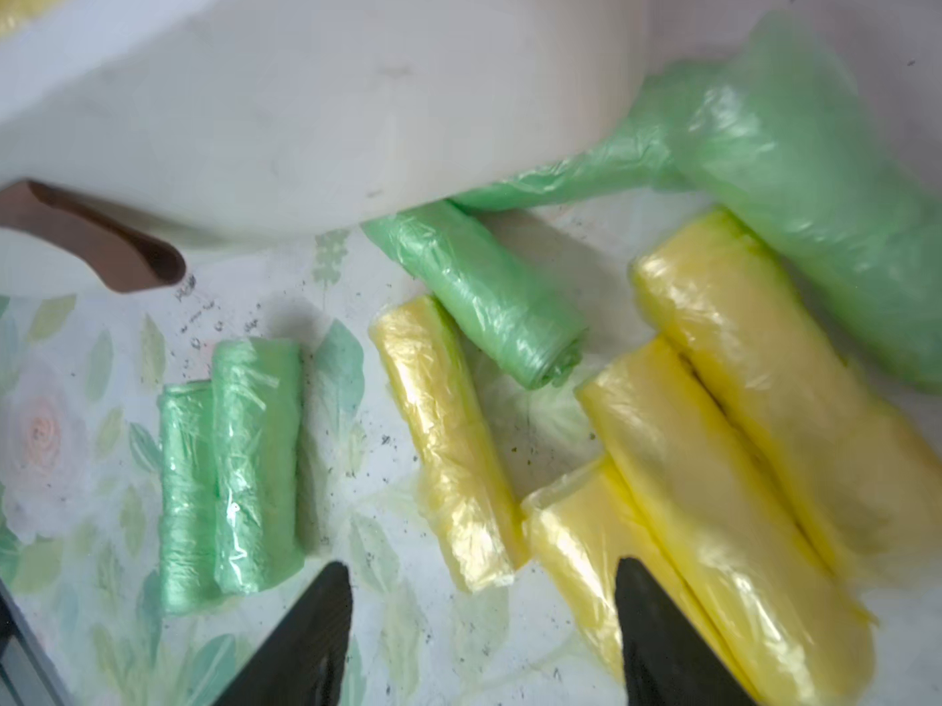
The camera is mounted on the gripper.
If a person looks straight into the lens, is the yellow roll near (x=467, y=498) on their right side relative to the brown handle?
no

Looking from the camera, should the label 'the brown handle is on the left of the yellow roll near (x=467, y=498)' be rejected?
no

